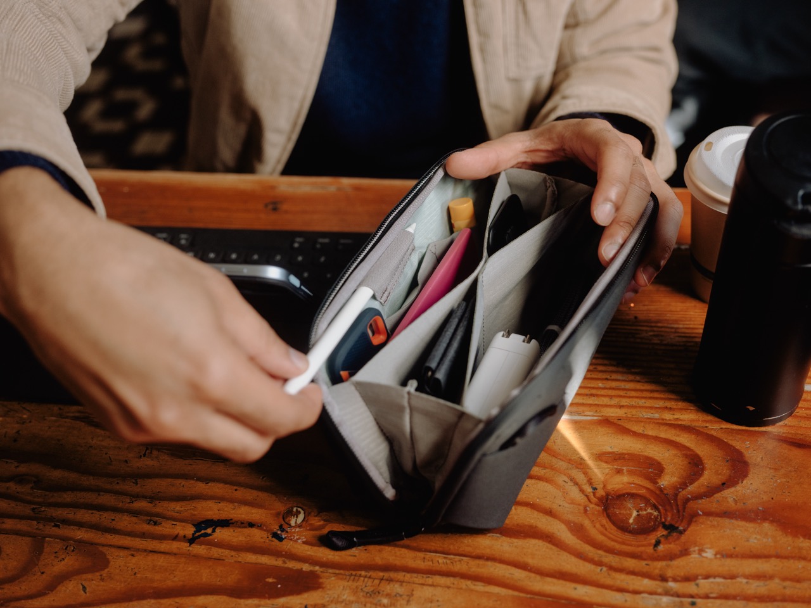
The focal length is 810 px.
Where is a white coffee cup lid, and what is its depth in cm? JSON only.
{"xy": [720, 159], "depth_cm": 51.1}
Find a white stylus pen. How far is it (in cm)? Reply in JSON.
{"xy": [330, 338], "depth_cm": 43.0}
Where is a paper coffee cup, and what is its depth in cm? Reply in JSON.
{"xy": [710, 199], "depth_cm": 50.7}
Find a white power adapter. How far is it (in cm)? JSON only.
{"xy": [500, 371], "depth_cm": 44.8}
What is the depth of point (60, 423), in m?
0.538
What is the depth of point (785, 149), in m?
0.385
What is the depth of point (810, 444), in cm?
48.9
